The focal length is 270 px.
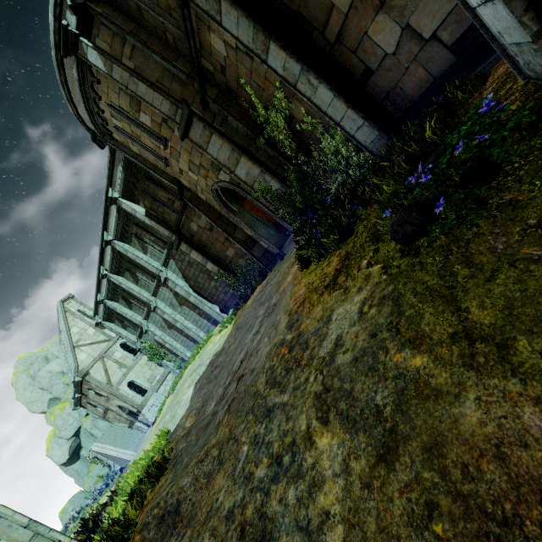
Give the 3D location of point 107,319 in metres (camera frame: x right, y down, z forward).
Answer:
(-15.20, 4.54, 25.27)

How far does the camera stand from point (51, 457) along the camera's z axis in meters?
30.6

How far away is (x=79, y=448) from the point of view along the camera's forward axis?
3253 cm

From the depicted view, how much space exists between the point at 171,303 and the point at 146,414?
10.1m

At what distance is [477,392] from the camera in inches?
54.4

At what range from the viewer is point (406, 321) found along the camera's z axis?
2.01 metres

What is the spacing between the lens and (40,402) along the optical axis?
3450 centimetres

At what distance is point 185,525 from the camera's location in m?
3.36

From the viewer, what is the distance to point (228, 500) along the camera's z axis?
9.30ft

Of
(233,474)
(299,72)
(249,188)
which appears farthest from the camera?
(249,188)

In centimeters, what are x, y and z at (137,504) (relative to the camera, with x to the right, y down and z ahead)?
(-220, 384, 446)

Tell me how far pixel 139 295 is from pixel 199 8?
19101 mm

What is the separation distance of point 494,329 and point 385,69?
16.3ft

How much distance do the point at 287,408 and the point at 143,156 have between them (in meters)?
12.7

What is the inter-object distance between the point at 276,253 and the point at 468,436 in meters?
11.3

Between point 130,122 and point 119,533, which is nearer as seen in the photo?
point 119,533

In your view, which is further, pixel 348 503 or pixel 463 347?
pixel 348 503

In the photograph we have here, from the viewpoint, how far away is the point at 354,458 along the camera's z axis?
70.5 inches

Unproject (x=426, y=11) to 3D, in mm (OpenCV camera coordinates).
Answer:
(2081, -3476, 3629)

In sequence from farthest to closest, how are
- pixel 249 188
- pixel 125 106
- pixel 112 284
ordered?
pixel 112 284
pixel 125 106
pixel 249 188

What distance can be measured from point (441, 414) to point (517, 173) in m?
1.71

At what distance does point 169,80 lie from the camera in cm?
882
